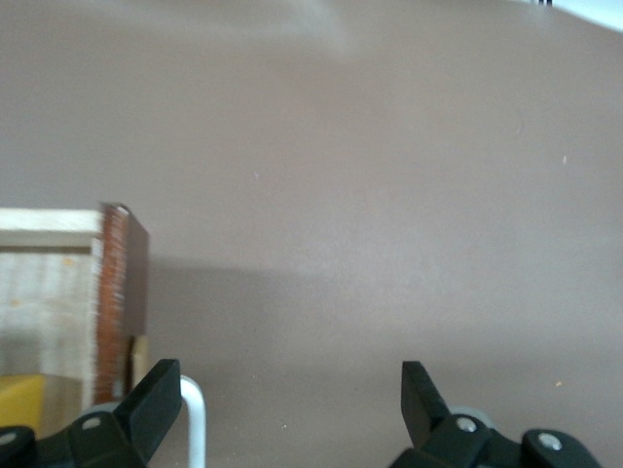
Not the pixel distance, the real one: how far is the white rounded bar handle seen at (x=197, y=420) from the spot at pixel (x=79, y=303)? -> 17.2 cm
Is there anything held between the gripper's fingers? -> No, the fingers are apart and nothing is held between them.
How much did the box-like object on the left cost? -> I can't tell its price from a photo.
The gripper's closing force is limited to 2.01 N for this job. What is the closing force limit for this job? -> 2.01 N
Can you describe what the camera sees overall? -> The view shows a plain grey-brown surface filling most of the frame, with two black gripper fingers at the bottom. On the left is part of a box-like object with a pale interior, a worn reddish-brown edge and something yellow in its lower part. A white curved bar stands next to the left finger.
